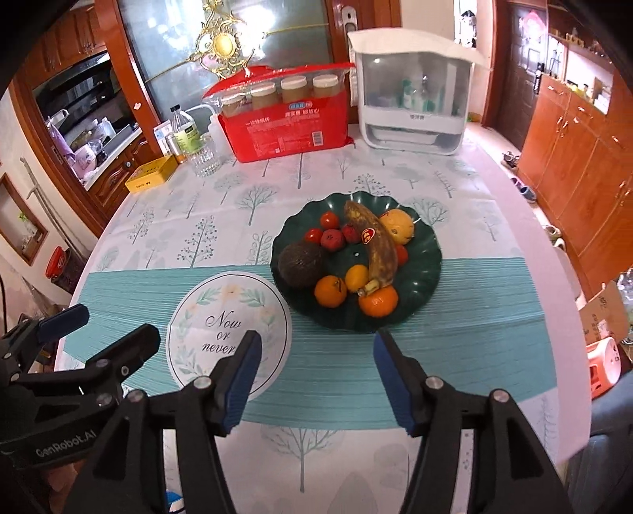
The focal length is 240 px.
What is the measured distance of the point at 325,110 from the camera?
1.439 ft

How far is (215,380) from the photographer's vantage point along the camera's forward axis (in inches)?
3.04

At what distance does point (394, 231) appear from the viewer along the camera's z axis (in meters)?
0.318

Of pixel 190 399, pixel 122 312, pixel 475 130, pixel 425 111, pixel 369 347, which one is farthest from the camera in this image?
pixel 475 130

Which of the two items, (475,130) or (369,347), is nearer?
(369,347)

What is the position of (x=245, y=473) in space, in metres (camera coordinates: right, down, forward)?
(-0.086, 0.242, 0.206)

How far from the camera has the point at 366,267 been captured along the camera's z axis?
1.009ft

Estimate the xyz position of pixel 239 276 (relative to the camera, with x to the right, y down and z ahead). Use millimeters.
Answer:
(-121, 8, 362)

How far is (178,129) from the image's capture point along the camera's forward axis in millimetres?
540

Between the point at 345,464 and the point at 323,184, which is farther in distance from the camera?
the point at 323,184

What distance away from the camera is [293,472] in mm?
205

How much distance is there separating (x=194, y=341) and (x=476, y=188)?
60.0cm

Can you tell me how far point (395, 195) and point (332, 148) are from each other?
22.7 cm

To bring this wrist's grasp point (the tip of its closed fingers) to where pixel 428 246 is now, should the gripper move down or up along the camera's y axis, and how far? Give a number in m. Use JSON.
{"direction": "up", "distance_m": 0.073}

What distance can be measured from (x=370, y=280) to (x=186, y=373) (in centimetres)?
27.9

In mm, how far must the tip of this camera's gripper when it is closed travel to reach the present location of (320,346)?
170

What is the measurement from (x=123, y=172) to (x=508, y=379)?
6.716 feet

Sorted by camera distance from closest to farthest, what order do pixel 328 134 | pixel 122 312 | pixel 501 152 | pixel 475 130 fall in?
pixel 122 312
pixel 328 134
pixel 501 152
pixel 475 130

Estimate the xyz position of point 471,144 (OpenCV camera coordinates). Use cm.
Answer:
(44.3, -36.8, 51.9)

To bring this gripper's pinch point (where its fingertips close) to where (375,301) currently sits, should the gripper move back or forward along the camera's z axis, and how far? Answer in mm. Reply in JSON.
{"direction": "forward", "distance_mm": 139}

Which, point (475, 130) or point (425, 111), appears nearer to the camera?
point (425, 111)

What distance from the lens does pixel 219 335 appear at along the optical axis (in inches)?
12.27

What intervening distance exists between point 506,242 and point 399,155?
1.020 ft

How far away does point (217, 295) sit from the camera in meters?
0.349

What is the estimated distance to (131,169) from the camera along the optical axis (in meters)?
1.255

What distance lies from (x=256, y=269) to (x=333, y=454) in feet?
0.921

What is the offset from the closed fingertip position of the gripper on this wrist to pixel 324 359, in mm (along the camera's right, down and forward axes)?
(7, 70, 151)
